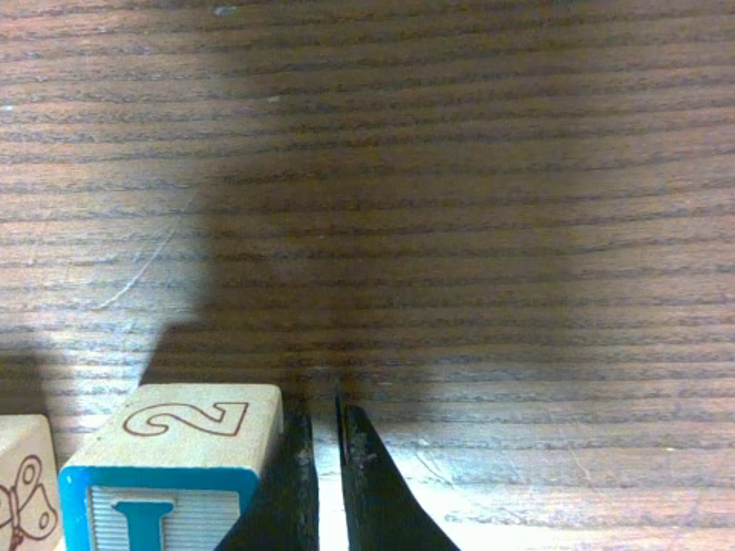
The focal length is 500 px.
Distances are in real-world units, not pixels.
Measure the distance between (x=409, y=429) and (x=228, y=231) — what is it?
0.053 metres

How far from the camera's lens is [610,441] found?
0.346ft

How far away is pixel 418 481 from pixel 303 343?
0.124 ft

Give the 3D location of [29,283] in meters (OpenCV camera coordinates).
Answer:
(-0.067, 0.002, 0.091)

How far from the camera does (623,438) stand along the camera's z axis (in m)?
0.105

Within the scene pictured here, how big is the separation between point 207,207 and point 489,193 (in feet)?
0.173

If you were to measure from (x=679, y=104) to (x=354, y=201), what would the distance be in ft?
0.198

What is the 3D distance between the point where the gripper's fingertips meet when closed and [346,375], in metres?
0.016

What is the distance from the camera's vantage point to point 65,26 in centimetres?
8.3

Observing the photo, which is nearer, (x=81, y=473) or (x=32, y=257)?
(x=81, y=473)

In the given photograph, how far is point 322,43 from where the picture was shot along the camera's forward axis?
0.088 meters

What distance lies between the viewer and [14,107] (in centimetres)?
8.5

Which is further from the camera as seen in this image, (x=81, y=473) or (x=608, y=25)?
(x=608, y=25)

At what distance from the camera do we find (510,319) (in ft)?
0.326

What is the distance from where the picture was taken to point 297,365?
0.098 m

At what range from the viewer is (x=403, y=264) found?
0.096 metres

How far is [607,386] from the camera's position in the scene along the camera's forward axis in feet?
0.338

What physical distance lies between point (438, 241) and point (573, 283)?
0.027 m

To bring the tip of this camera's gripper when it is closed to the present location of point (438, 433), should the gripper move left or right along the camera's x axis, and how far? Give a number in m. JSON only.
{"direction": "right", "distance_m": 0.025}

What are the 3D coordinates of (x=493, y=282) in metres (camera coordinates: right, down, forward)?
(0.024, 0.001, 0.098)

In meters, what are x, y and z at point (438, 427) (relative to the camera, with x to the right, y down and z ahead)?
(0.014, 0.031, 0.102)

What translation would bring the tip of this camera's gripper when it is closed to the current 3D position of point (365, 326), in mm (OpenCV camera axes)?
(10, -24, 3)

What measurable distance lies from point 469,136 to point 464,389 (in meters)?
0.049
